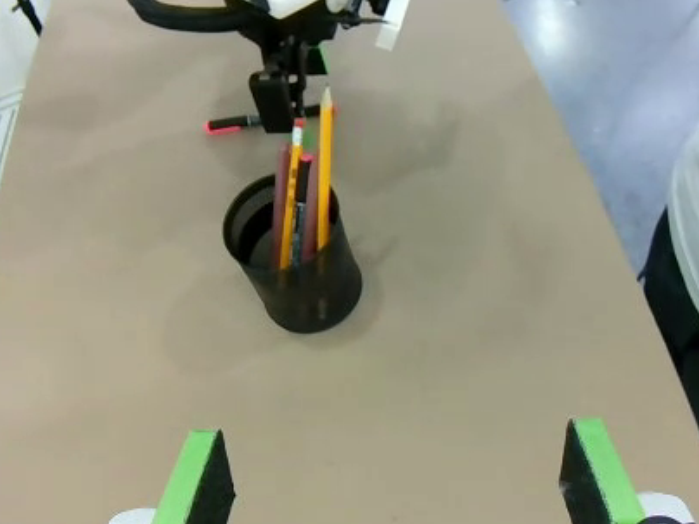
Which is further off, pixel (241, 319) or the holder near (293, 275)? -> pixel (241, 319)
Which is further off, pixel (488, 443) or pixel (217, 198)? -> pixel (217, 198)
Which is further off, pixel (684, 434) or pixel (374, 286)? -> pixel (374, 286)
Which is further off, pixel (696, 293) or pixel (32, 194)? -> pixel (32, 194)
